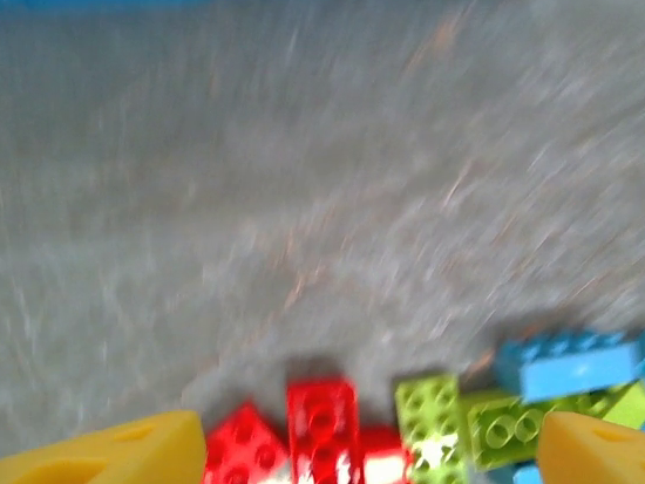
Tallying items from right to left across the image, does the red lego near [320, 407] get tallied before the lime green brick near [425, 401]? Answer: no
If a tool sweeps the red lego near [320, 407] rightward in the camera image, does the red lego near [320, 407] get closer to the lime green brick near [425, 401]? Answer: yes
